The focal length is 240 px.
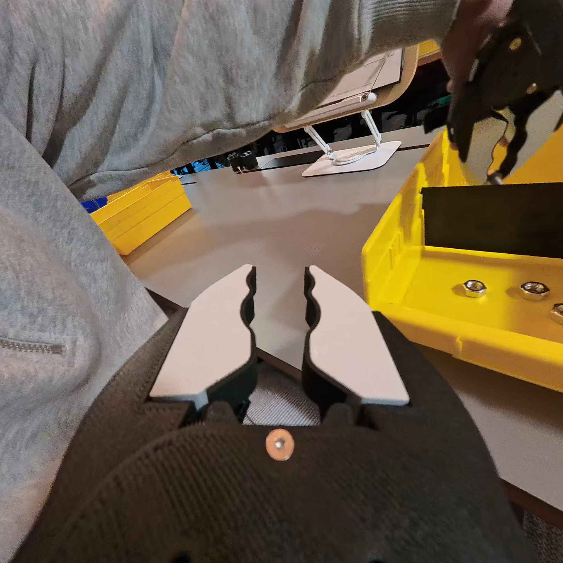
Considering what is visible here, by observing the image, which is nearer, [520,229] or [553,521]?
[553,521]

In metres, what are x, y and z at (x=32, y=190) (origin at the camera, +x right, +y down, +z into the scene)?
(-0.191, -0.070, 0.182)

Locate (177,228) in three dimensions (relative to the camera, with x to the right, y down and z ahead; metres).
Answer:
(-0.302, -0.154, 0.687)

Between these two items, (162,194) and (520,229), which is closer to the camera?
(520,229)

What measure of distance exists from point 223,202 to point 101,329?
58.7 centimetres

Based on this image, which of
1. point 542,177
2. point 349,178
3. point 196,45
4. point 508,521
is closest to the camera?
point 508,521

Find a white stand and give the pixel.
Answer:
(350, 155)

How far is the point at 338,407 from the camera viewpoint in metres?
0.061

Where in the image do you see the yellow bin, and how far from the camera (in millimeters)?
(393, 259), 213 millimeters

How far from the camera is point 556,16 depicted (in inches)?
6.03

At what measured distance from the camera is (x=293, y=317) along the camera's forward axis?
28.8cm

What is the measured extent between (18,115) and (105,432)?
0.267 m

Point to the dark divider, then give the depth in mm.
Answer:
(493,219), 229 mm

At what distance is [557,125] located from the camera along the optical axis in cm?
21.3

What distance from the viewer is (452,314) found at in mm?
220

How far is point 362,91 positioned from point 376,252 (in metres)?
0.434

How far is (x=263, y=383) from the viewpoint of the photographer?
0.972 ft

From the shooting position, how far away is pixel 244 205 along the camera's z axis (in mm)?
644

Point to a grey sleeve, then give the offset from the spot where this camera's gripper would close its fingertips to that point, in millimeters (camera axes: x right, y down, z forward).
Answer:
[182,76], offset (-95, -191, 83)

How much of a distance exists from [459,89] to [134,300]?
386 millimetres

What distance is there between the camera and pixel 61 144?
0.217 meters
